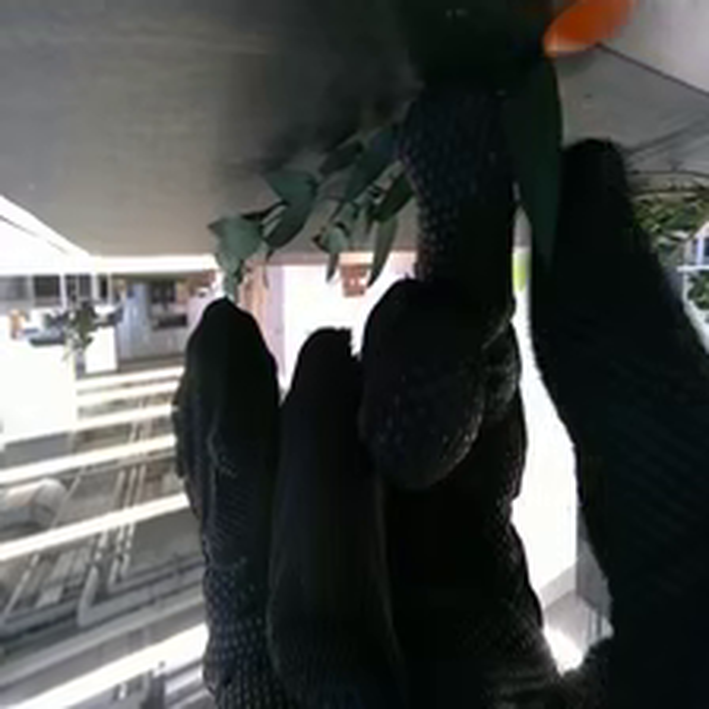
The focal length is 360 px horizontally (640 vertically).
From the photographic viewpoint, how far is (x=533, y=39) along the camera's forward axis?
67 mm

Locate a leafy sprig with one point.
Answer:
(292, 207)

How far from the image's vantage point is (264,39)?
66mm
